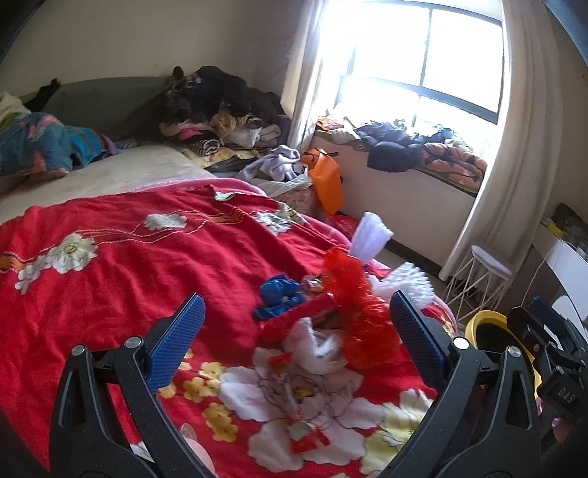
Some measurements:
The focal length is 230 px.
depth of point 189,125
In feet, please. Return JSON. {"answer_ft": 4.4}
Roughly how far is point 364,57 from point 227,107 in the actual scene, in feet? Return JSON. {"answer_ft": 5.7}
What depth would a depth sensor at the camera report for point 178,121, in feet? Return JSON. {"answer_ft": 4.2}
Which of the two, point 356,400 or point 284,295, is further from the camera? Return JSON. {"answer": "point 284,295"}
